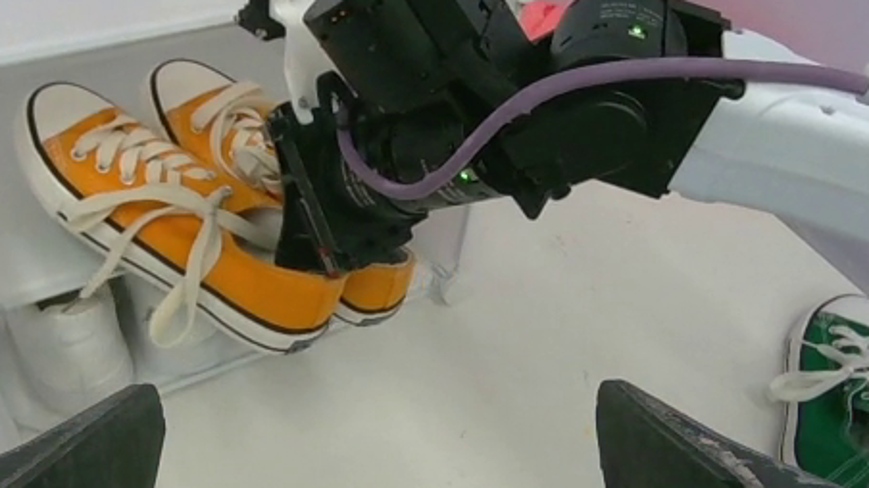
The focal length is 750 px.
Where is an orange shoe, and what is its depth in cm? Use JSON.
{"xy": [154, 210], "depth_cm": 45.9}
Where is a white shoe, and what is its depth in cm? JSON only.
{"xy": [74, 356], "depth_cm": 54.0}
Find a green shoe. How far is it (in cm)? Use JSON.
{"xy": [839, 383], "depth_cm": 66.4}
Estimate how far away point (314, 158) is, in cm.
40.2
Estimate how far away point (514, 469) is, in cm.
62.3
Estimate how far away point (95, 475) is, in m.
0.118
